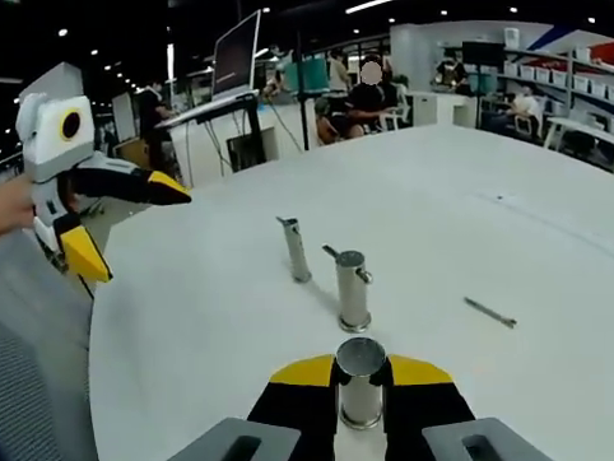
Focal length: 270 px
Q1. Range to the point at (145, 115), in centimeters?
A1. Roughly 273.8 cm.

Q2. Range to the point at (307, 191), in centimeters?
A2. Roughly 45.5 cm.

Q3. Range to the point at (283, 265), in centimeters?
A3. Roughly 28.9 cm.

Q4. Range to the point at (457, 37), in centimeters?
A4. Roughly 376.0 cm.

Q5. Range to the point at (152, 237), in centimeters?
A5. Roughly 40.0 cm.

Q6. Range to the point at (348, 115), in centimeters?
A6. Roughly 223.0 cm.

